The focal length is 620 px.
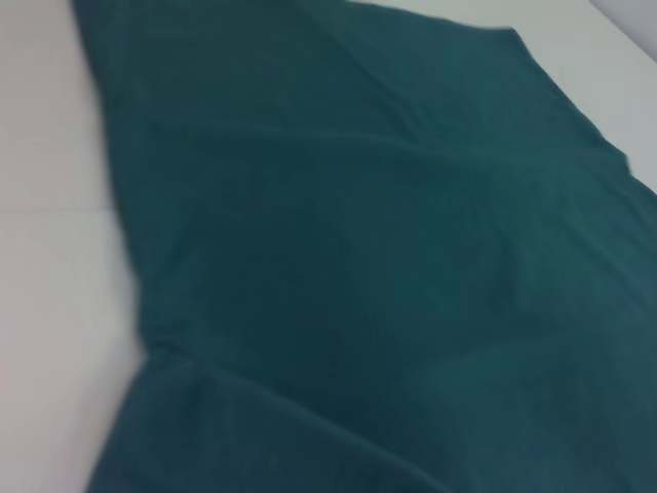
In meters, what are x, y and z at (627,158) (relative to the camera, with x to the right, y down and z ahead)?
(0.320, -0.095, 0.660)

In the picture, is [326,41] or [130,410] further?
[326,41]

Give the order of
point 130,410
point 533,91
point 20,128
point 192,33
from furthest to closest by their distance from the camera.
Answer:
point 533,91 → point 192,33 → point 20,128 → point 130,410

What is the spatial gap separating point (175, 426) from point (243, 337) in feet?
0.203

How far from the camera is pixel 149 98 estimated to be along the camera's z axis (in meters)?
0.437

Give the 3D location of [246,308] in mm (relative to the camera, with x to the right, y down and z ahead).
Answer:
(-41, 32, 345)

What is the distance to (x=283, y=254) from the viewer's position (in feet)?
1.258

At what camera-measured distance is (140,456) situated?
0.890ft

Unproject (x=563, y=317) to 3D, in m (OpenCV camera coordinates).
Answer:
(0.168, 0.047, 0.438)

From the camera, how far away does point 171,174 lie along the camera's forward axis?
0.395 meters

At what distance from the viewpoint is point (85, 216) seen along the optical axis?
351 mm

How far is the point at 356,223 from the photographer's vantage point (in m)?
0.429

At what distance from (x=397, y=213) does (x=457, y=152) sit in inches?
4.88

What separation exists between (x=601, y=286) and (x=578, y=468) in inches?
6.93

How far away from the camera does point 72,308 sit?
30.9 cm

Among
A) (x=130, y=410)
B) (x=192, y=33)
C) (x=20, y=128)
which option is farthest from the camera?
(x=192, y=33)

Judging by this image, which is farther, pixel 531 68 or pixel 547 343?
pixel 531 68

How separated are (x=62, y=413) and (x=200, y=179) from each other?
17.7 cm

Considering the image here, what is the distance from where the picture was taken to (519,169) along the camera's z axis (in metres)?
0.563

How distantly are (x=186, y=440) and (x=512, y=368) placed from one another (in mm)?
207

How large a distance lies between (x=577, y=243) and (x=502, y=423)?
216 mm

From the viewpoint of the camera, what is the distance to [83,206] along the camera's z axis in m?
0.355

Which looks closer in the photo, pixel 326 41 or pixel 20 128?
pixel 20 128
